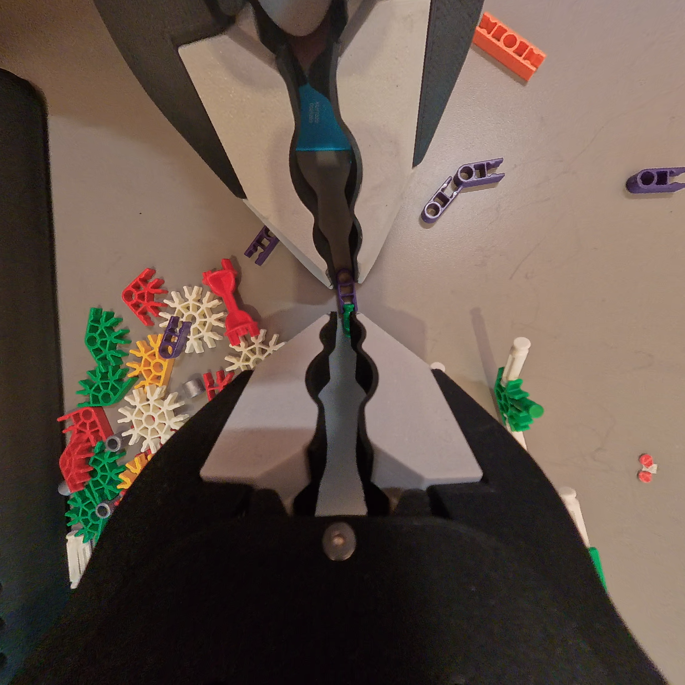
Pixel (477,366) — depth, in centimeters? ~15.9 centimeters.
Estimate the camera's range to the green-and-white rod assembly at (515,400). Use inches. ~5.2 inches.
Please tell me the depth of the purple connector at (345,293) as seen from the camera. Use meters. ~0.160 meters.
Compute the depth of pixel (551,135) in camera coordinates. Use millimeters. ~150 millimeters.
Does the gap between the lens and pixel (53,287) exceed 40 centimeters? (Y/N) N.
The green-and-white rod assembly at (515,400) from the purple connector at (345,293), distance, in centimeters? ~9.9 centimeters.
